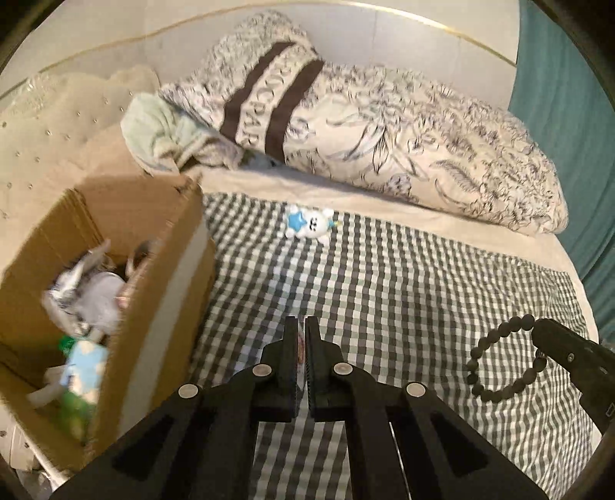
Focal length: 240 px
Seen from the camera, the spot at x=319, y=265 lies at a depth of 325 mm.
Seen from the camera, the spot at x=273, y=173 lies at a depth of 514 mm.
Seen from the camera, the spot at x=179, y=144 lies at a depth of 452 mm.
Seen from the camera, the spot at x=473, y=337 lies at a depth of 252 mm.
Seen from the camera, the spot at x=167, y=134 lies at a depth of 437 mm.
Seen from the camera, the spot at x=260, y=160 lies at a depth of 538 mm.
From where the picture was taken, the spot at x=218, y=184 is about 484 mm away.
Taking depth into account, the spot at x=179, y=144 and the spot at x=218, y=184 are 146 mm apart.
